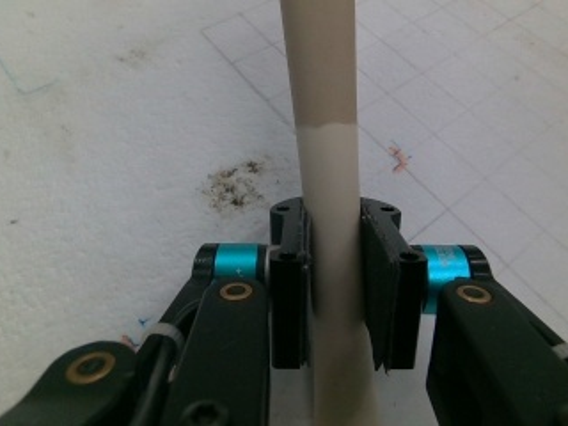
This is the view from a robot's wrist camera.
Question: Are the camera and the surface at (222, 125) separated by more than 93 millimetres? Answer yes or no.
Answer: Yes.

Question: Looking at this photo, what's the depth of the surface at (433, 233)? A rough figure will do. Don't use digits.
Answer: One hundred eighteen millimetres.

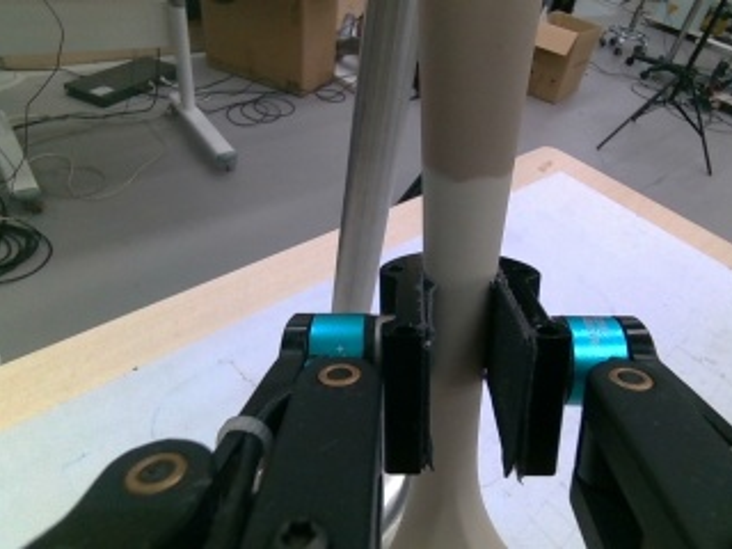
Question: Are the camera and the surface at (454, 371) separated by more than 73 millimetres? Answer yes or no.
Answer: Yes.

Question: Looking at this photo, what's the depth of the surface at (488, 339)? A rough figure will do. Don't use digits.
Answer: One hundred millimetres.

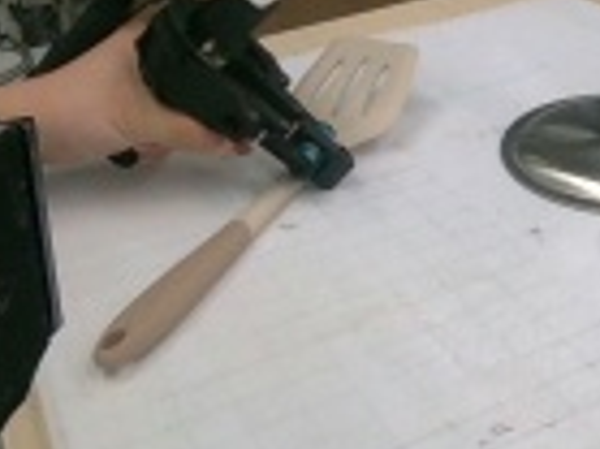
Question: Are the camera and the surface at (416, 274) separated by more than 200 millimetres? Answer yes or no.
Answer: Yes.

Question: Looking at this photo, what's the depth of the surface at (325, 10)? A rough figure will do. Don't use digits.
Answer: Two thousand two hundred ten millimetres.

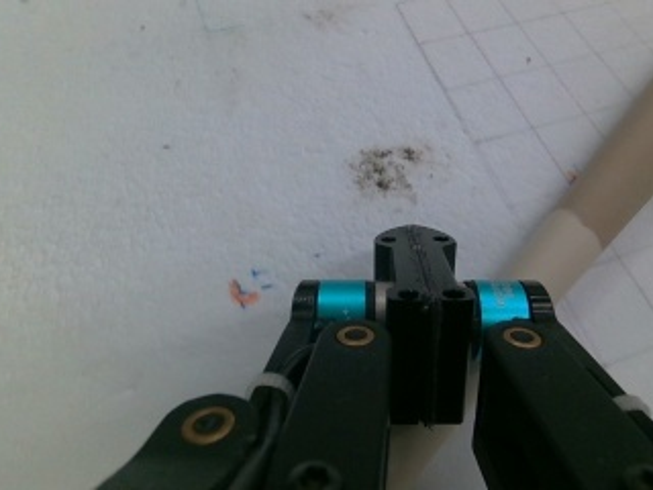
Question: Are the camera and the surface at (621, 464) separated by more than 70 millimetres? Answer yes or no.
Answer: No.

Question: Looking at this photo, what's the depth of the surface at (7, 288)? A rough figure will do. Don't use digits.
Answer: One hundred twenty millimetres.

